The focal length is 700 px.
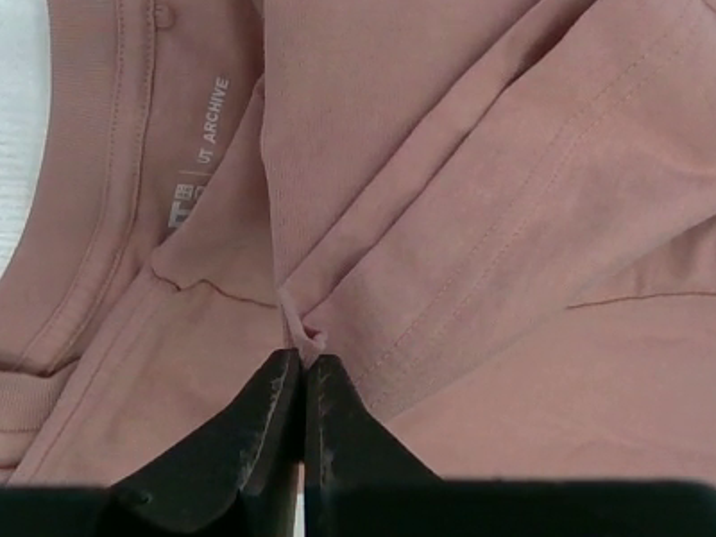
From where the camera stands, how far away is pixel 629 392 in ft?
0.966

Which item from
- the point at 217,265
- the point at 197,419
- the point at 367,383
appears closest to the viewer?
the point at 367,383

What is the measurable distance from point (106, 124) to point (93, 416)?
0.096 m

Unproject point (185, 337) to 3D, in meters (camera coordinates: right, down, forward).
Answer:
(-0.056, 0.022, 0.225)

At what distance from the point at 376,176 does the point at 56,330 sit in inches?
4.32

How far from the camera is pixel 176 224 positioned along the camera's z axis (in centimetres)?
21.2

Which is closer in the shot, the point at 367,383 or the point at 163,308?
the point at 367,383

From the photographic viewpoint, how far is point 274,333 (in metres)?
0.234

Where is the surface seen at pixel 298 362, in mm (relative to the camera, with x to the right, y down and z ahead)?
(-12, 18, 137)

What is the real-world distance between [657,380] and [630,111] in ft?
0.449

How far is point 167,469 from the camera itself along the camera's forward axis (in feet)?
0.271

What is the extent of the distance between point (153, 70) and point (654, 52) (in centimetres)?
14.1

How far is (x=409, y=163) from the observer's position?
0.195m

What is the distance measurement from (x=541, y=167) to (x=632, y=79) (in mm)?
37

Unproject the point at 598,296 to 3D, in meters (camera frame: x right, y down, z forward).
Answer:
(0.090, 0.011, 0.266)

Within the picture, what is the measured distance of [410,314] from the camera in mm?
191

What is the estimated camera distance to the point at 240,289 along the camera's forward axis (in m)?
0.223

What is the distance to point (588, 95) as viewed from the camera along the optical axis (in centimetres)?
20.4

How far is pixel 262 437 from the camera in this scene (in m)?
0.095

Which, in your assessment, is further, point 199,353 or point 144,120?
point 199,353

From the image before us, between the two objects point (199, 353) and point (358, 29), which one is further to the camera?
point (199, 353)

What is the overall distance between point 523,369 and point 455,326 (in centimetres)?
8.7

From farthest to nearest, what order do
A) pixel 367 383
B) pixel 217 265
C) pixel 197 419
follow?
1. pixel 197 419
2. pixel 217 265
3. pixel 367 383
